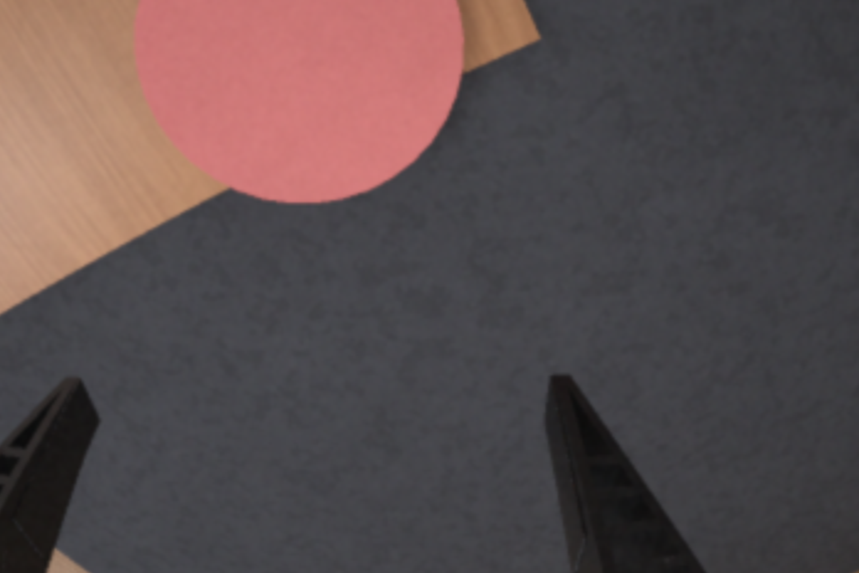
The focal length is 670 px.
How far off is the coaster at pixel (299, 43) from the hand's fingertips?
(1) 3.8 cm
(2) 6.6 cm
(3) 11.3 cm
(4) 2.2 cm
(3)
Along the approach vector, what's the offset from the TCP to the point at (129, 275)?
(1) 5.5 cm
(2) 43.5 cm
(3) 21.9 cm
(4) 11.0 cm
(4)
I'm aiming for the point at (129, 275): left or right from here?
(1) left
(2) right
(1)
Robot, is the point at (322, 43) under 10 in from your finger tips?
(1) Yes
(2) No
(1)
